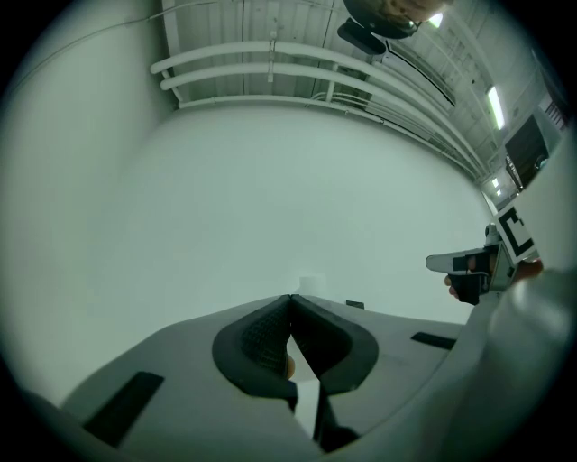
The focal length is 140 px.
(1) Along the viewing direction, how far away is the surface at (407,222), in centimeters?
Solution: 58.8 cm
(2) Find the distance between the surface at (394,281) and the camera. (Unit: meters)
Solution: 0.449 m
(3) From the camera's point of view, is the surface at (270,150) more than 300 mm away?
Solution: yes
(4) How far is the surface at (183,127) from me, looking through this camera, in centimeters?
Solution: 73.1 cm
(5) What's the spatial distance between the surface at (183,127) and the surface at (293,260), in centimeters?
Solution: 122.3 cm
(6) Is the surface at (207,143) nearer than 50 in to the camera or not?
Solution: yes
